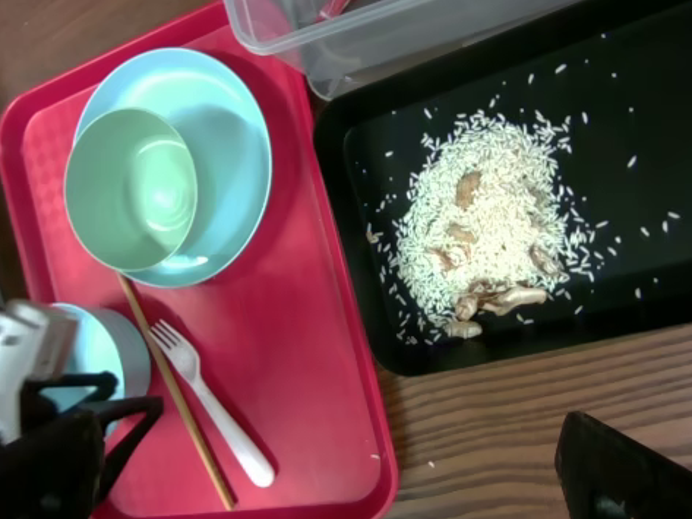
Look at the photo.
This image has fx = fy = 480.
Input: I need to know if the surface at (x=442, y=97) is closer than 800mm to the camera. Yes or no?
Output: yes
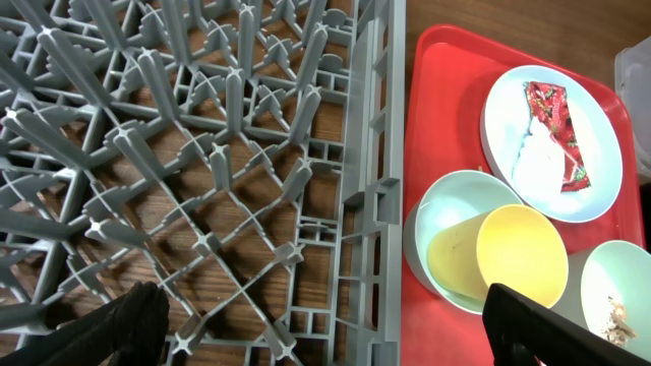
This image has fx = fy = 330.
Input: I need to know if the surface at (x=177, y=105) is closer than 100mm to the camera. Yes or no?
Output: no
